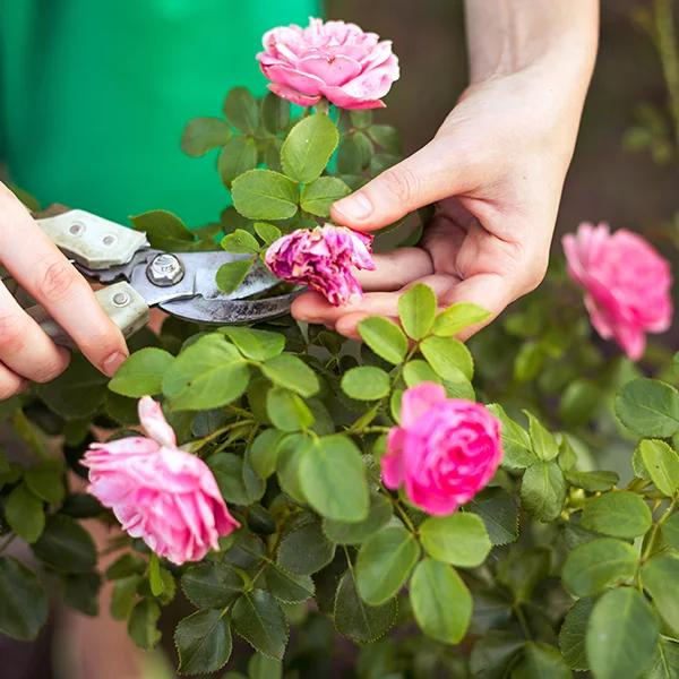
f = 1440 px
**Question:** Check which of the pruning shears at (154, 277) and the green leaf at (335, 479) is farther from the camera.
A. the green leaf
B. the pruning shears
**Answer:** B

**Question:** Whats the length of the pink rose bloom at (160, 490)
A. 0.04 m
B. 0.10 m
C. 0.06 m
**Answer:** C

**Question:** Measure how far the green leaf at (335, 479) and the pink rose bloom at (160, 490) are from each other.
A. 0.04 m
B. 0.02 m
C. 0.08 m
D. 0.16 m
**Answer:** C

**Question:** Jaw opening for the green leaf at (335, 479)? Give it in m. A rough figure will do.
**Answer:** 0.03 m

